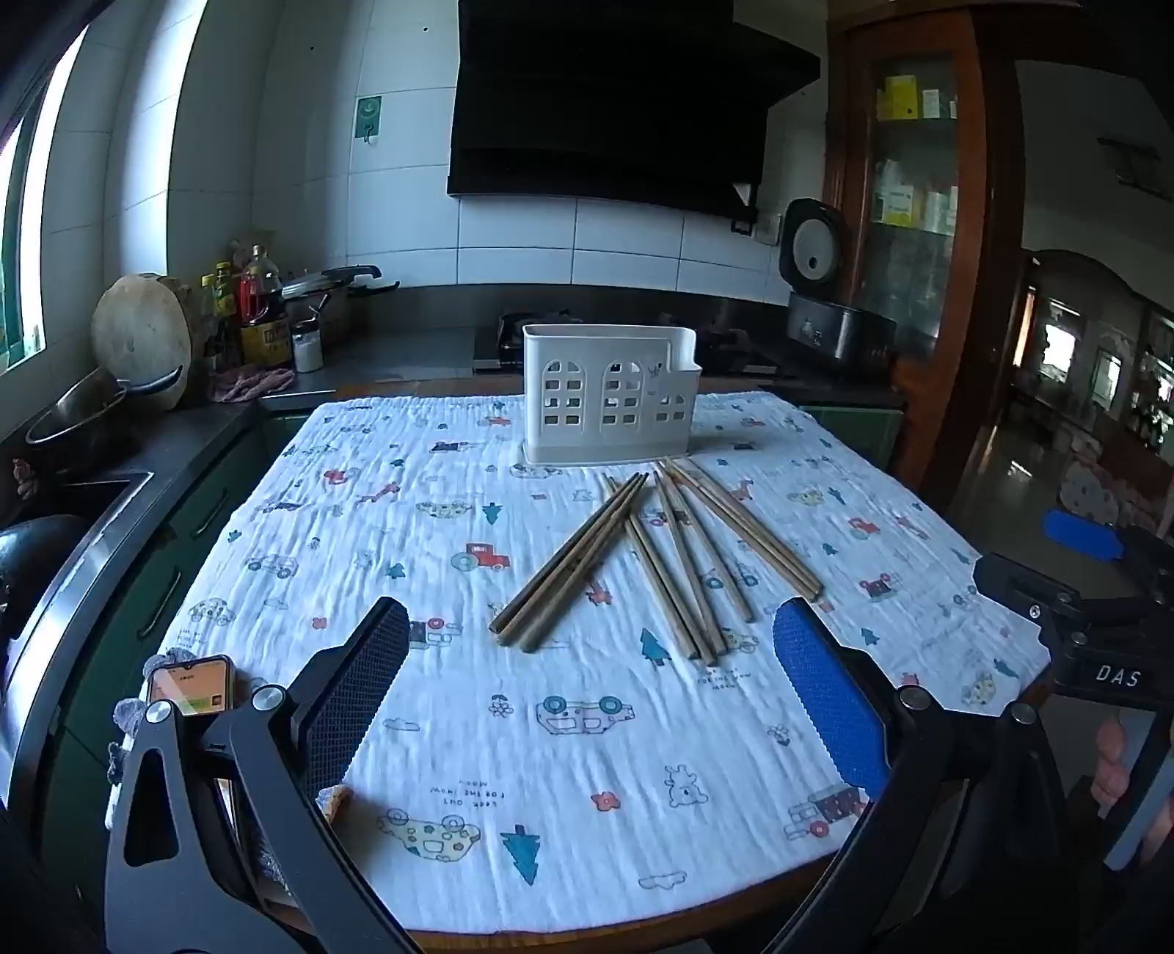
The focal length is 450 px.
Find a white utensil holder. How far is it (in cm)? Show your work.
Pixel: (609, 392)
Endpoints: (526, 395), (697, 391)
Apparent size = sqrt((697 - 526)**2 + (395 - 391)**2) = 171 px
True size ~ 19.2 cm
Depth = focal length * true size / apparent size = 450 * 19.2 / 171 = 50.5 cm
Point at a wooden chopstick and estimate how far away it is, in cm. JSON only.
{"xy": [723, 574], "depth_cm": 34.4}
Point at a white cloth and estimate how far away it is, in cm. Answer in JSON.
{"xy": [679, 783], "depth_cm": 19.7}
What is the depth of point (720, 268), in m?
1.31
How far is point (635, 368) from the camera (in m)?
0.46
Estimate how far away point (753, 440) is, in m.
0.60
